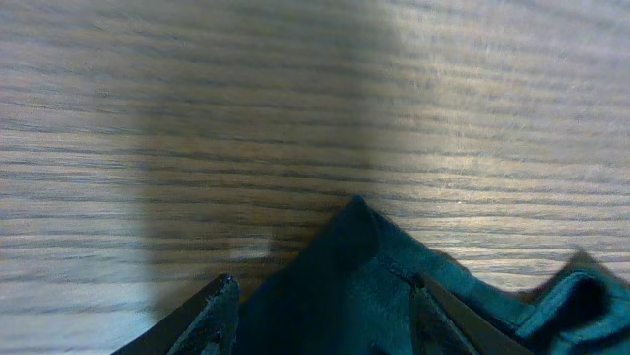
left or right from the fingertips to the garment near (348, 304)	right
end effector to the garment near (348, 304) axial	1.6 centimetres
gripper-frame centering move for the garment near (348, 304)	1.3 centimetres to the right / 2.3 centimetres down
